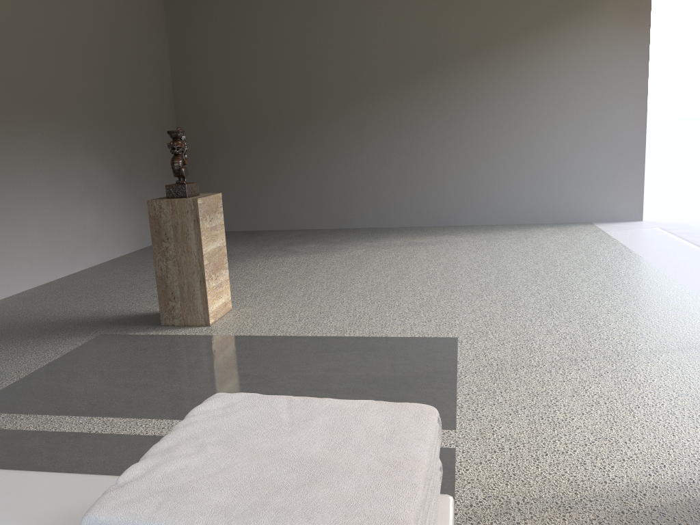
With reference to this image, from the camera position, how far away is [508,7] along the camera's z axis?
5.95 metres

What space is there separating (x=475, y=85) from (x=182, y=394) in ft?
15.7

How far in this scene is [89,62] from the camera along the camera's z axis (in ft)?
17.1

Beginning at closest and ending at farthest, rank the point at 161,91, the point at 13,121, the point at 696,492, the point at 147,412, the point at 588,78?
1. the point at 696,492
2. the point at 147,412
3. the point at 13,121
4. the point at 588,78
5. the point at 161,91

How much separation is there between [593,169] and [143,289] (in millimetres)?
4453

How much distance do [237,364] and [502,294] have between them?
171 centimetres

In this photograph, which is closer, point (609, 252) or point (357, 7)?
point (609, 252)

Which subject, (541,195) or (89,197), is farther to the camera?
(541,195)

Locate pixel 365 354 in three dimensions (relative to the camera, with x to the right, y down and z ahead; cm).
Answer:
(7, 44, 275)

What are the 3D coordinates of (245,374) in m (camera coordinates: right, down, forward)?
(-0.45, 0.50, 2.59)

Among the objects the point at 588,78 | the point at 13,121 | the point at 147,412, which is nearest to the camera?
the point at 147,412

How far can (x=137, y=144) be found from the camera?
19.6ft

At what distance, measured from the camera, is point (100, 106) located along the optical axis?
537cm

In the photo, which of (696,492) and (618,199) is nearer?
(696,492)

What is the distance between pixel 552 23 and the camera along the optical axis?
591 cm

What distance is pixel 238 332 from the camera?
3.17 metres

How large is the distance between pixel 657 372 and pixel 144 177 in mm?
5103

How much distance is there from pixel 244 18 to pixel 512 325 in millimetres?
4828

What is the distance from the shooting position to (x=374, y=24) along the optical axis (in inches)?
244

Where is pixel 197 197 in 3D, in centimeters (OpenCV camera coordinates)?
(-82, -32, 327)

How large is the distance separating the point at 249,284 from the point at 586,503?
302 cm

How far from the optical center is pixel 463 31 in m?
6.06

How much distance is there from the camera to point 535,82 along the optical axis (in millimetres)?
6037
